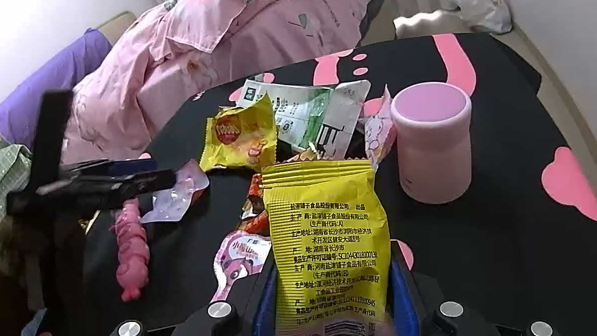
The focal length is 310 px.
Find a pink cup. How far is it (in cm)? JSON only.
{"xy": [433, 143], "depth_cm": 17.0}
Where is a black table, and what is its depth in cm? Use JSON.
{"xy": [508, 239], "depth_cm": 16.4}
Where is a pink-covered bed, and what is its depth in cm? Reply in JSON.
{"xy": [258, 8], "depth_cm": 51.4}
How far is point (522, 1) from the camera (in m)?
1.091
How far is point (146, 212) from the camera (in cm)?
29.7
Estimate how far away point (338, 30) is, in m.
0.756
